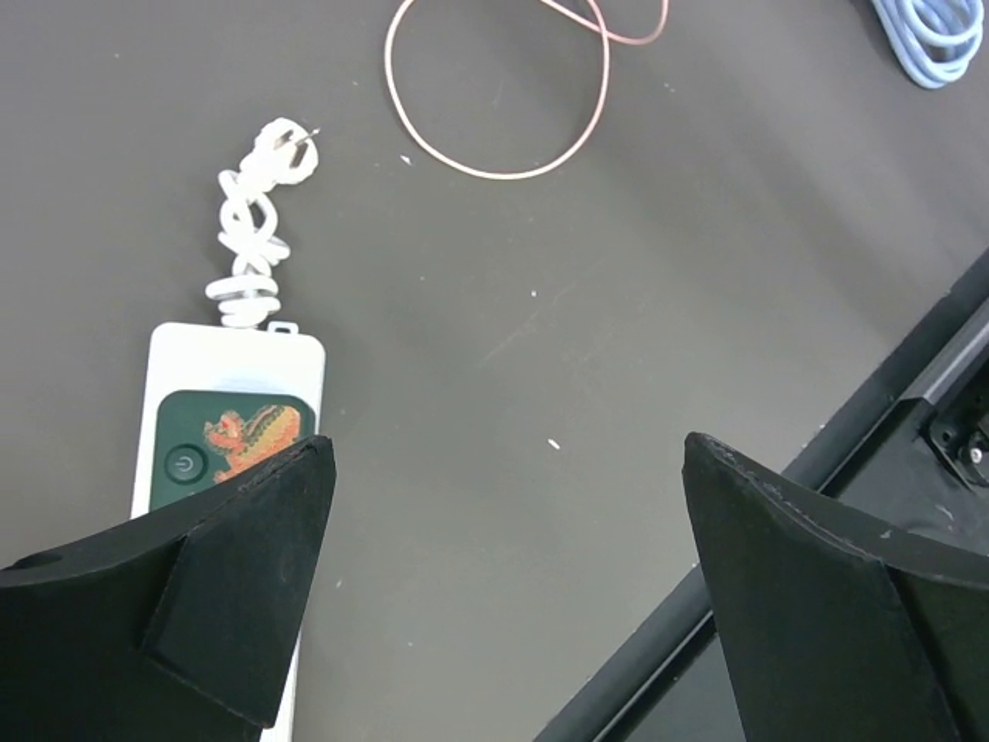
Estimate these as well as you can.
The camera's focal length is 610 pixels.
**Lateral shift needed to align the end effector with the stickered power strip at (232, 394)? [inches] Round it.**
Maybe 4 inches to the left.

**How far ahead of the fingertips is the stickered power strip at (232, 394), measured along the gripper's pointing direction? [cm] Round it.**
6 centimeters in the pointing direction.

